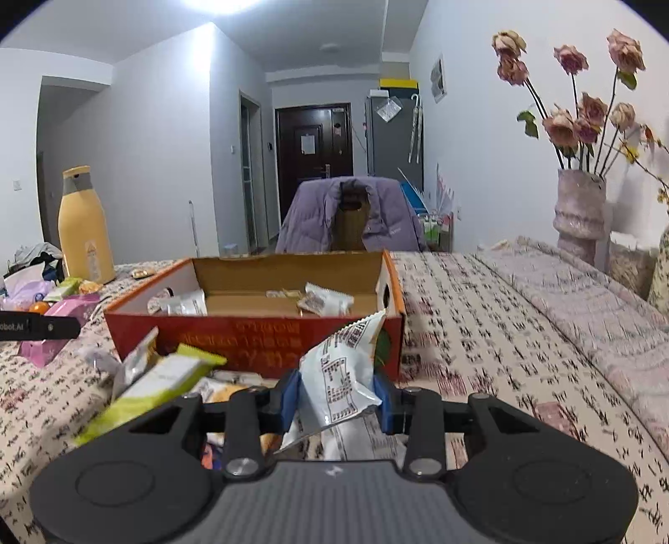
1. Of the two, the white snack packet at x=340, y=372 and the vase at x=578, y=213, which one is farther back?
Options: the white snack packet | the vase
the vase
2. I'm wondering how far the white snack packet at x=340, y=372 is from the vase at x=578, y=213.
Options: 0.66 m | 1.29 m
0.66 m
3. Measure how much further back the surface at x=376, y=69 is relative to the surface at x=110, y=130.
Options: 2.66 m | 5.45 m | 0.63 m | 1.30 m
1.30 m
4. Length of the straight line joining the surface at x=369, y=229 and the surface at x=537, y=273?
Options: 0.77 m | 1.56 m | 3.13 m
0.77 m
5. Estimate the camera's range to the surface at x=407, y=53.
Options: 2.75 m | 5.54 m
2.75 m
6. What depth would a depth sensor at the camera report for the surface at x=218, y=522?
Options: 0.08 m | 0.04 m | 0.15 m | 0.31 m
0.04 m
